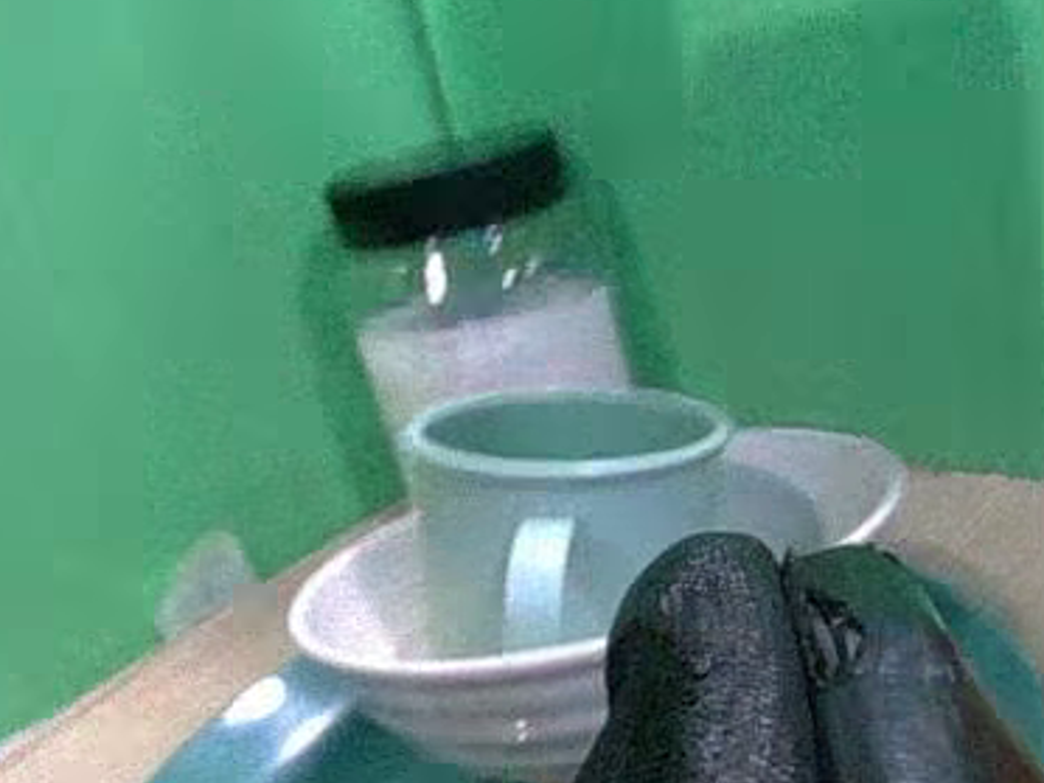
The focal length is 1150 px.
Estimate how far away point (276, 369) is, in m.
0.450
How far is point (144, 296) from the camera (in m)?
0.413
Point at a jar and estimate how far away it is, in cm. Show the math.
Position in the image: (478, 290)
Edge pixels: (351, 308), (600, 252)
Apparent size = √((600 − 351)² + (308 − 252)²) = 255 px
Real size ≈ 9.7 cm
Distance from the camera = focal length × real size / apparent size = 1150 × 9.7 / 255 = 43.7 cm
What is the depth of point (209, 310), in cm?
42.9
